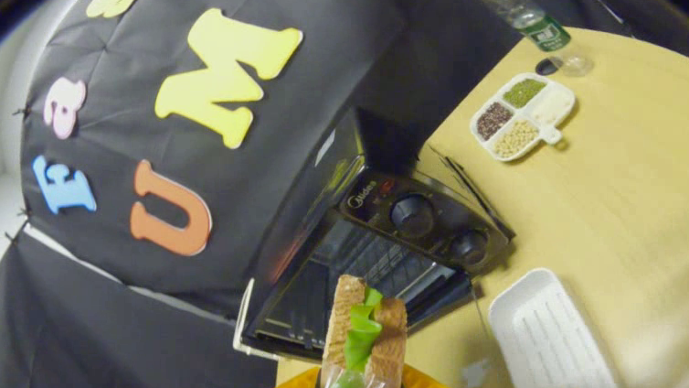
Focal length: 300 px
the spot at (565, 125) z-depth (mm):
328
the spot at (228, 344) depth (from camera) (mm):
720
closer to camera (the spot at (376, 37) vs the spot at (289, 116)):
spot at (376, 37)
